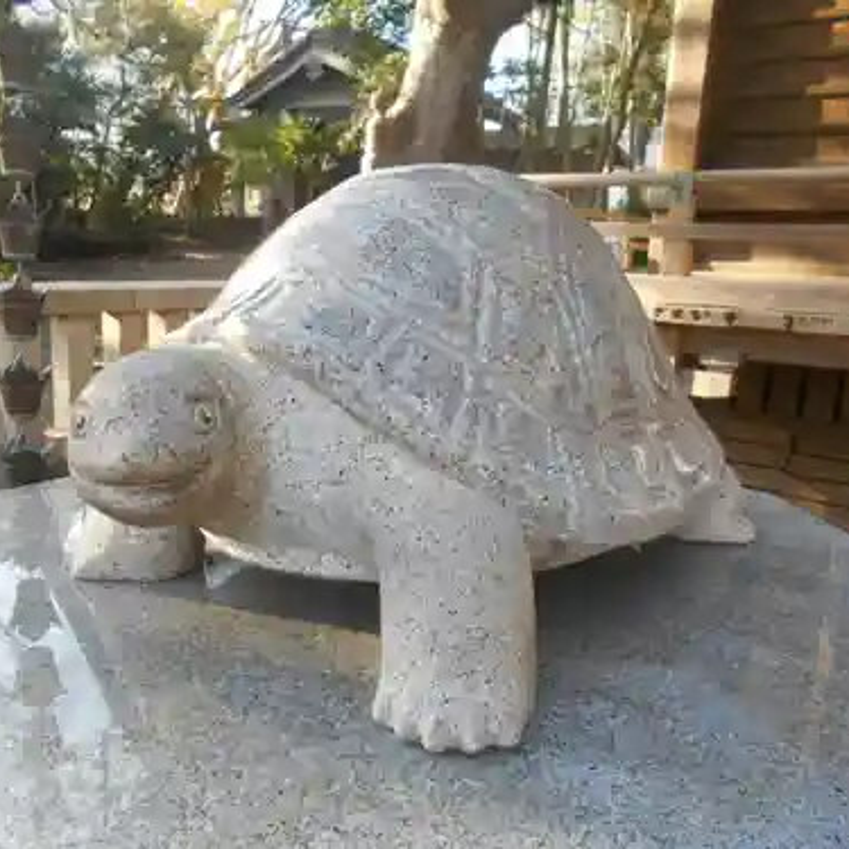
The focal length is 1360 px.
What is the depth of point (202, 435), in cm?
117.4
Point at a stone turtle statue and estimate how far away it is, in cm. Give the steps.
Position in the image: (415, 431)
Endpoints: (82, 397), (734, 478)
Size in the image = sqrt((734 - 82)^2 + (478 - 397)^2) = 657 px
Physical size ≈ 60.0 cm
Depth = focal length * physical size / size in the image = 1360 * 60.0 / 657 = 124.2 cm
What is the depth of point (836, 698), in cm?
129.8
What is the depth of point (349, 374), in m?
1.223
